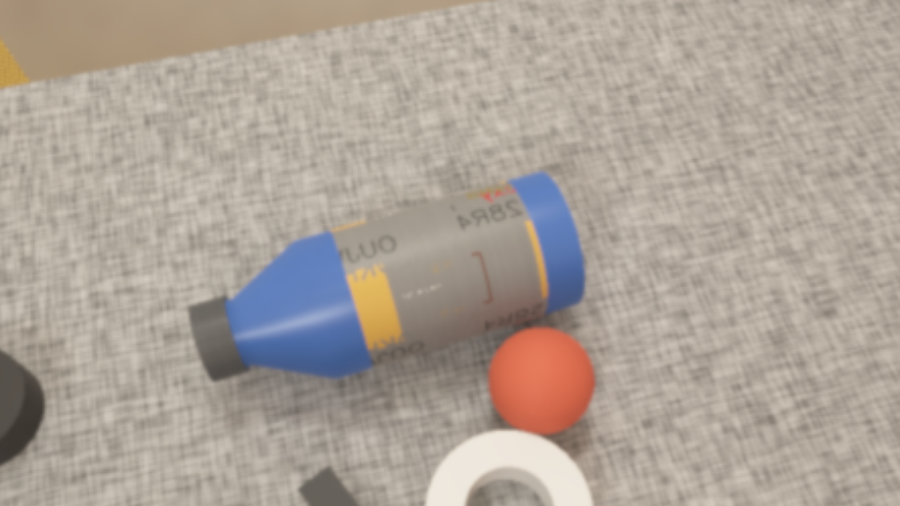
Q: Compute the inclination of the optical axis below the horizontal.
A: 60°
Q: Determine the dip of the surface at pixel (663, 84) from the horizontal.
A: 0°
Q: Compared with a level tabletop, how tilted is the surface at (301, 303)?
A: 31°
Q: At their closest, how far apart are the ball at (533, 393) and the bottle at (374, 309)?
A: 0.5 cm
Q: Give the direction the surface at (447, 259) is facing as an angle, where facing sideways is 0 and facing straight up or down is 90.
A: 72°
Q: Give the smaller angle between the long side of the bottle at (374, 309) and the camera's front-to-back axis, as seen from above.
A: 71°
